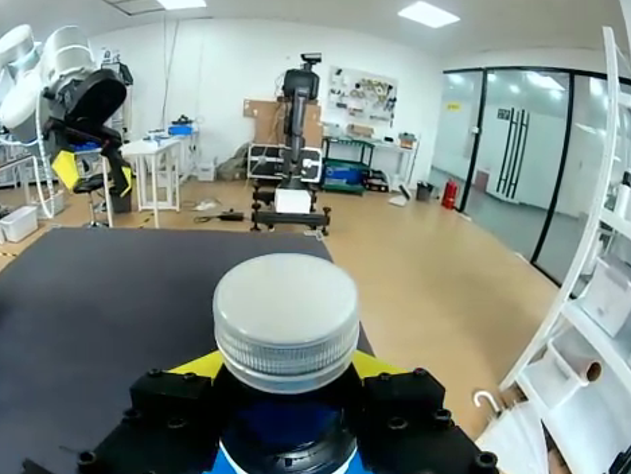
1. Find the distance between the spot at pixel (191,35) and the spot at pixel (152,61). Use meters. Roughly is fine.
About 0.7 meters apart.
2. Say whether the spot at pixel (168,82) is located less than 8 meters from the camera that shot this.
yes
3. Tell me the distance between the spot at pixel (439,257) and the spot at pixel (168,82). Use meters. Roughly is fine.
My estimate is 4.2 meters.
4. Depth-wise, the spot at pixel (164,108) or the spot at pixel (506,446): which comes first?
the spot at pixel (506,446)
